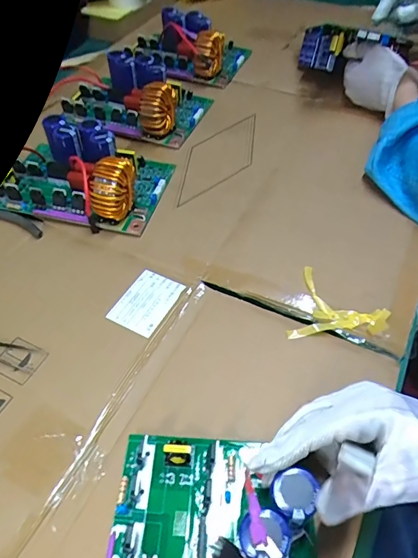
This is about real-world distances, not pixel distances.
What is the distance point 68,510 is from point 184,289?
8.37 inches

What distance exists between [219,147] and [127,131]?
13.1cm

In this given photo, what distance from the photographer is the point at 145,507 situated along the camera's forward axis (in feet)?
0.98

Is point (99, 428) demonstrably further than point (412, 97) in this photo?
No

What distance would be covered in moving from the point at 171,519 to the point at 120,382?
11.9 centimetres

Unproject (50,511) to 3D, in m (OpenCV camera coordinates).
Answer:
(-0.114, 0.168, 0.306)

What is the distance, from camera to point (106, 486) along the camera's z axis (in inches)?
12.47

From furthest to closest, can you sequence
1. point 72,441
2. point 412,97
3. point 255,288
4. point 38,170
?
point 412,97 > point 38,170 > point 255,288 > point 72,441

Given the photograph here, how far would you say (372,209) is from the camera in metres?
0.50

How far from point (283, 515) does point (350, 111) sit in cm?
56.2

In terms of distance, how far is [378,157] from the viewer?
48.4 centimetres

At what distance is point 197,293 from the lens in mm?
426

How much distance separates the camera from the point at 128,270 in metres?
0.45

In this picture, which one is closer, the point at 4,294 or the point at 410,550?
the point at 410,550

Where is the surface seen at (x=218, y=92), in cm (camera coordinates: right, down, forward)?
(1.5, -28.9, 65.7)

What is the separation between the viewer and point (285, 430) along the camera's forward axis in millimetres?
282

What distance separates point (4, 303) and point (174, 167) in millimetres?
264

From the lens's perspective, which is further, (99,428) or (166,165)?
(166,165)

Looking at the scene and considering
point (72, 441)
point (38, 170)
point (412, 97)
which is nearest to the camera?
point (72, 441)

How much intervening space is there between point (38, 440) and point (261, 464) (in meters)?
0.18

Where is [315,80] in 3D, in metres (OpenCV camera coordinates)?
(0.163, -0.304, 0.649)

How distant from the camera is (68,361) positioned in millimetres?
381

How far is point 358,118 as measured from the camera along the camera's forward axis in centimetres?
60.8
